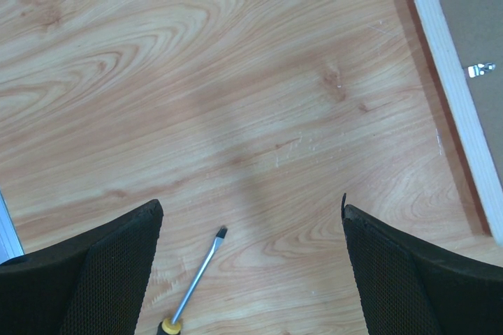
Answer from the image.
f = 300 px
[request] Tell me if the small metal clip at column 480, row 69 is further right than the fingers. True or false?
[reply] True.
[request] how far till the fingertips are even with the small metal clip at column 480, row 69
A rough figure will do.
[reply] ~0.13m.
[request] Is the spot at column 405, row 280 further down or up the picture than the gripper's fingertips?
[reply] Down.
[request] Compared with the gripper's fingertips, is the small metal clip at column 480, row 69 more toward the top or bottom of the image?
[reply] Top.
